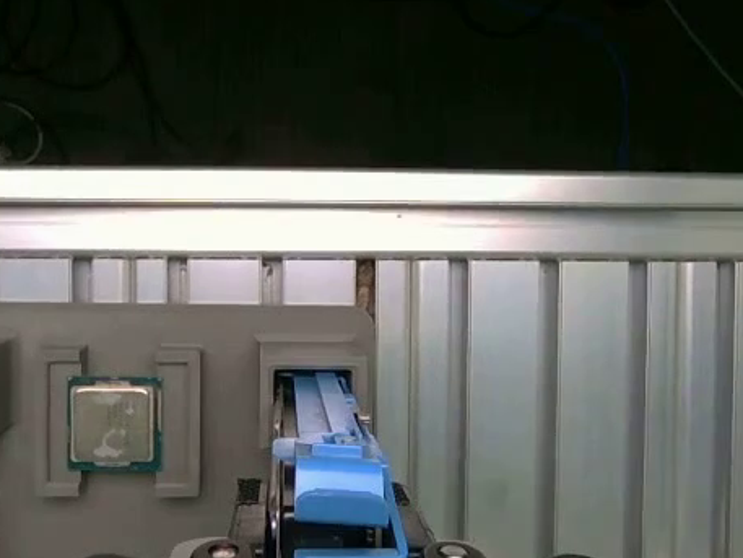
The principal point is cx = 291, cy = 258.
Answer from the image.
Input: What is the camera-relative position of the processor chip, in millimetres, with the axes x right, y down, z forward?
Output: [-68, 70, 251]
